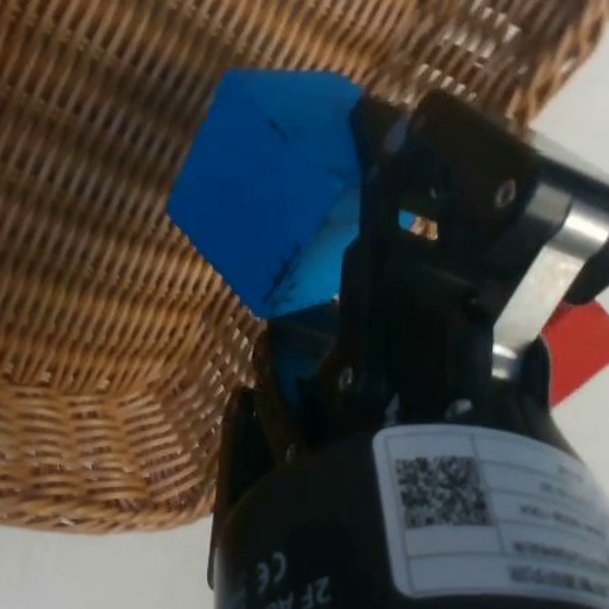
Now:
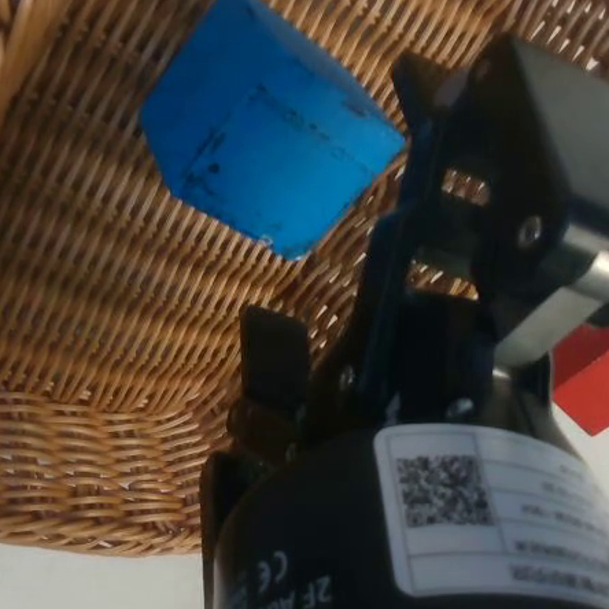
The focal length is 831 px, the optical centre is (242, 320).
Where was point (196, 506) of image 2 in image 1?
[159, 484]
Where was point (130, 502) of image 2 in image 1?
[93, 481]
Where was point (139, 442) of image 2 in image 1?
[102, 422]
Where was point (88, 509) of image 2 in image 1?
[49, 487]
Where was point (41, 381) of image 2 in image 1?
[1, 363]
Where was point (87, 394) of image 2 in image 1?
[47, 375]
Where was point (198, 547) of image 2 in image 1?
[165, 525]
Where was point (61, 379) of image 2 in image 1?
[20, 361]
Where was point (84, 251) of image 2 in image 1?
[34, 231]
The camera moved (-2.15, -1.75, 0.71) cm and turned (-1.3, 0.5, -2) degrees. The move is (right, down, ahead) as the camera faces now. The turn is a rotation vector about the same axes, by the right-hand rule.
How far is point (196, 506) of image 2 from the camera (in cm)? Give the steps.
Same point in image 1: (159, 484)
Lens distortion: small
Without the rotation = (159, 484) rotated by (1.3, -0.5, 2) degrees = (147, 462)
Disparity in x = 147 - 196 = -49 px
Pixels from centre = 147 - 242 = -95 px
Depth = (focal length * move right - pixels from centre * move ahead) / disparity = (831 * (-2.15) - (-95) * 0.71) / (-49) = (-1786.65 - (-67.45)) / (-49) = -1719.2 / (-49) = 35.1 cm
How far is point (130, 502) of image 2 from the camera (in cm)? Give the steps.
Same point in image 1: (93, 481)
Lens distortion: small
Without the rotation = (93, 481) rotated by (1.3, -0.5, 2) degrees = (81, 456)
Disparity in x = 81 - 130 = -49 px
Pixels from centre = 81 - 242 = -161 px
Depth = (focal length * move right - pixels from centre * move ahead) / disparity = (831 * (-2.15) - (-161) * 0.71) / (-49) = (-1786.65 - (-114.31)) / (-49) = -1672.34 / (-49) = 34.1 cm
